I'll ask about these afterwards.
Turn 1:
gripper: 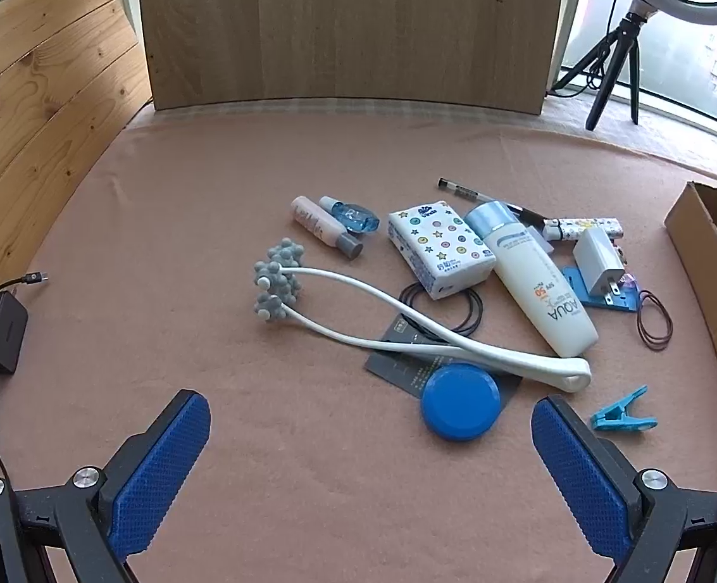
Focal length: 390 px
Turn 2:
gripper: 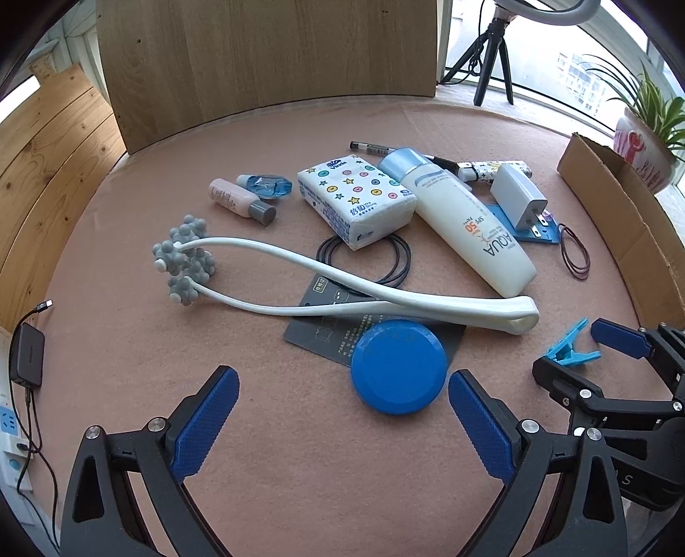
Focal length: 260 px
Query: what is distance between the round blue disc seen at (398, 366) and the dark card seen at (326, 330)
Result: about 47 millimeters
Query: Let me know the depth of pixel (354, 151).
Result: about 234 millimeters
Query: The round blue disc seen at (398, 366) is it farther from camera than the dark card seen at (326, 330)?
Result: no
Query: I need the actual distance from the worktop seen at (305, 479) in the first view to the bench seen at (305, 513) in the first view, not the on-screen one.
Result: about 21 millimeters
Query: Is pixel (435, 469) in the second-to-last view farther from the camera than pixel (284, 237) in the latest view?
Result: yes
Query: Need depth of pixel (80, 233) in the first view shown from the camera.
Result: about 324 millimeters
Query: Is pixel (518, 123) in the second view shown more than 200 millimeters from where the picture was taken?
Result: yes
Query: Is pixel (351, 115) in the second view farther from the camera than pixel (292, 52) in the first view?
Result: no
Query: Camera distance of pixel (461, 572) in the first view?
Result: about 175 millimeters
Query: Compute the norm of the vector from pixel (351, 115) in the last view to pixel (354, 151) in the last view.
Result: about 93 millimeters
